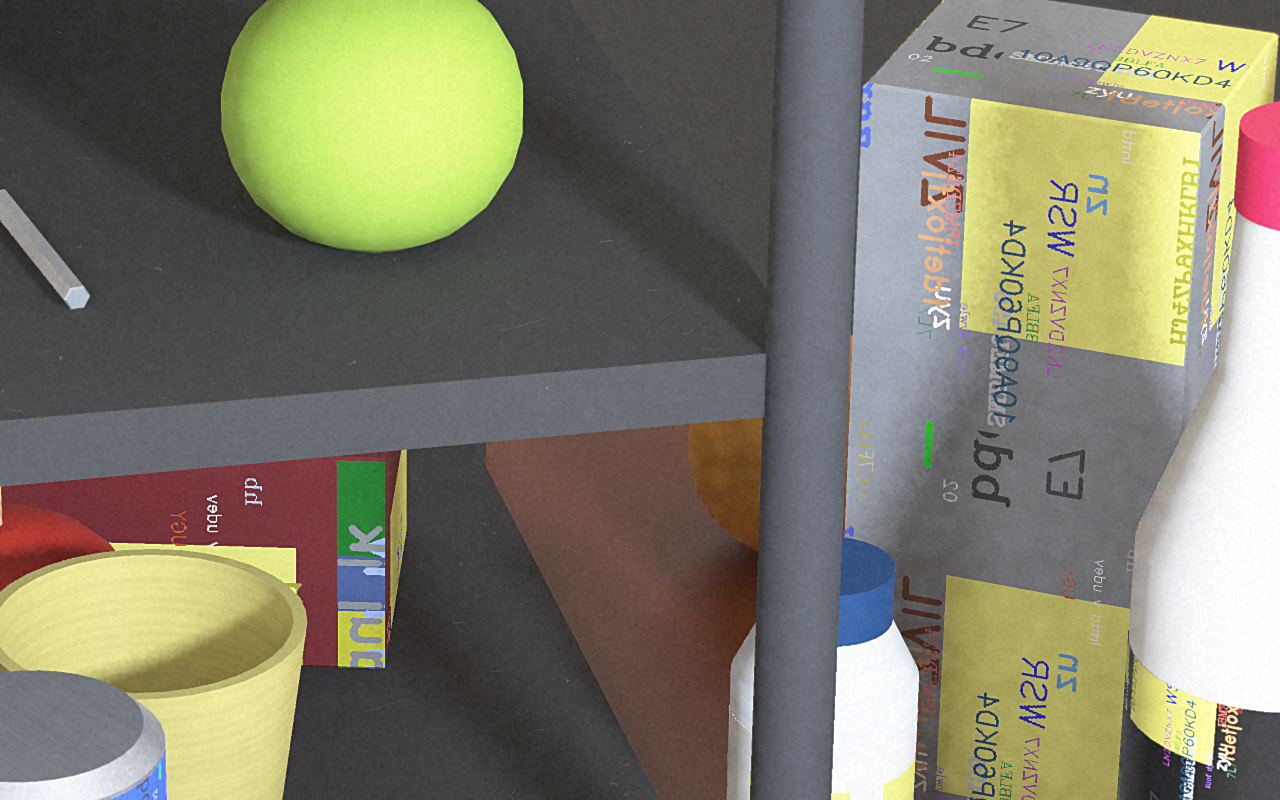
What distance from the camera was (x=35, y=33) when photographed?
118.1 cm

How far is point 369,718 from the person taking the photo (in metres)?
1.22

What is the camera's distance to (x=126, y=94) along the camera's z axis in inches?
45.15

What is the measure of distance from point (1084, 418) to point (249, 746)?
21.1cm

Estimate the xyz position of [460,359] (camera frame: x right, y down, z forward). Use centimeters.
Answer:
(-3.6, -0.8, 101.9)

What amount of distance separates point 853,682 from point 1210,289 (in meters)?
0.12

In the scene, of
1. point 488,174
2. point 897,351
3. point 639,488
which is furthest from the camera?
point 639,488

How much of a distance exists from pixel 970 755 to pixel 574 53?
19.2cm

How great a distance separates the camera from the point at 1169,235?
1.13 meters

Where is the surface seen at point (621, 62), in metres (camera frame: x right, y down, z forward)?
(-0.015, -0.282, 4.200)

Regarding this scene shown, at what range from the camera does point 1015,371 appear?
45.46 inches

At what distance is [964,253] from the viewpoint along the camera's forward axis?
1.15 m

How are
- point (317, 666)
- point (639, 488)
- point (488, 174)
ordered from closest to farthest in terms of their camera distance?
point (488, 174) → point (317, 666) → point (639, 488)

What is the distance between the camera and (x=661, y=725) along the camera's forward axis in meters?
1.25

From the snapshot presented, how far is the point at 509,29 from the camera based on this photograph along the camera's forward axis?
118.9 cm

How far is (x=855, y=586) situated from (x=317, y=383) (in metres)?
0.17

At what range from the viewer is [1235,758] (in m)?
1.03

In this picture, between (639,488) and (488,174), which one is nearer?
(488,174)

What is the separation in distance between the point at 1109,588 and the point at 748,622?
0.519ft

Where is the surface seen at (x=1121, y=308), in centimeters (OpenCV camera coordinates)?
(10.9, -2.1, 113.9)

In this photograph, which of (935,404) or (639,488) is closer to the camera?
(935,404)

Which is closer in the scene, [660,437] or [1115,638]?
[1115,638]

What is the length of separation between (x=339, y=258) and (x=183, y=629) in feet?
0.36
